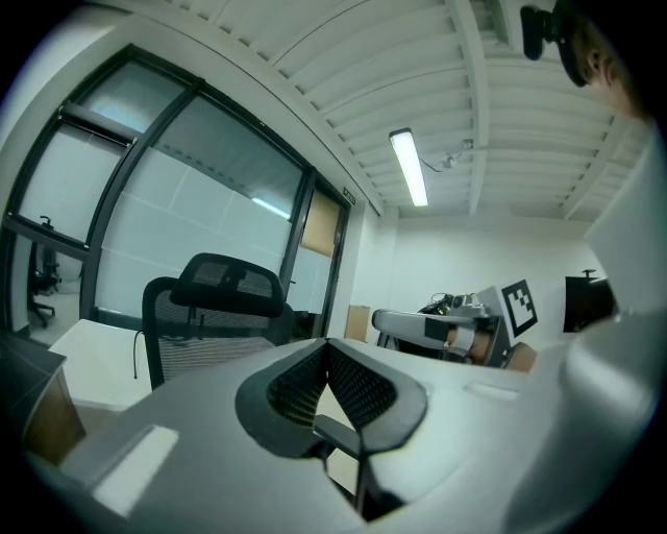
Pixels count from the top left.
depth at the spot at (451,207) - 2.273 metres
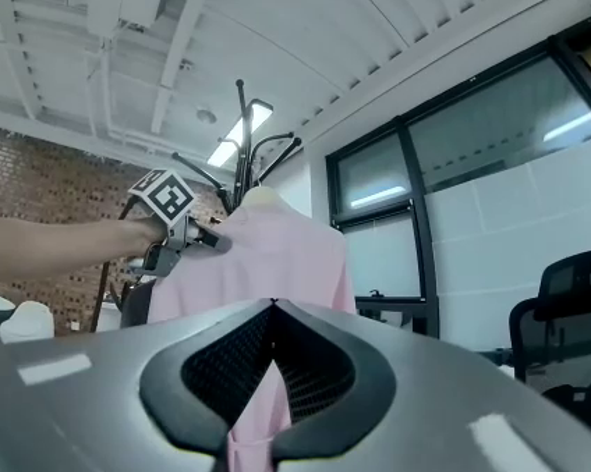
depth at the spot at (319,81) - 1.655 metres
